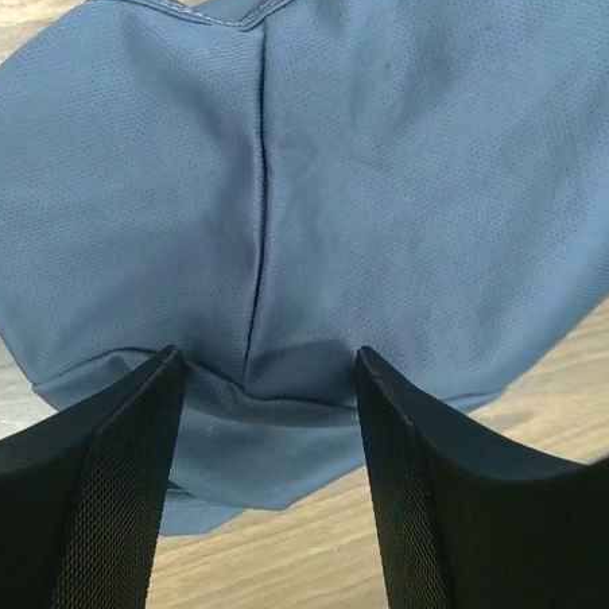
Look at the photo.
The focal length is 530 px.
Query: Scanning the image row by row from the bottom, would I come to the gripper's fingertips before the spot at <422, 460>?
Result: No.
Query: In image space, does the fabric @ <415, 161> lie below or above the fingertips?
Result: Above.
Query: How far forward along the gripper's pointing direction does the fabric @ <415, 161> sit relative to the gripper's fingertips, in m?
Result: 0.044 m.
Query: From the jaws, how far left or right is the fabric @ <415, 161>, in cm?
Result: Right: 4.2 cm.
